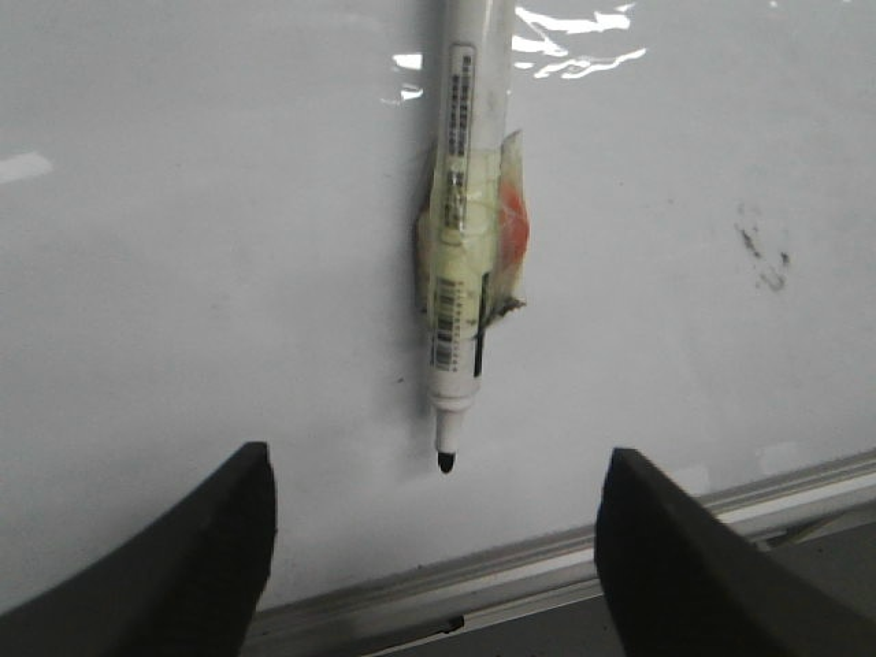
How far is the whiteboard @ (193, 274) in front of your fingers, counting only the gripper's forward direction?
Approx. 6.7 centimetres
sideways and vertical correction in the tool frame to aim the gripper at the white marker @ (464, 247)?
Right: 0.7 centimetres, up: 2.9 centimetres
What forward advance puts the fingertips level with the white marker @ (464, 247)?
Approx. 5.3 centimetres
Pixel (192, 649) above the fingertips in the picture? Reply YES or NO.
NO
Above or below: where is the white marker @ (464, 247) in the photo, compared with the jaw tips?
Above
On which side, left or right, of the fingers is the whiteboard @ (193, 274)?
Left
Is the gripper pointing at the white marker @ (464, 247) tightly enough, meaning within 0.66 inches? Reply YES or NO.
NO
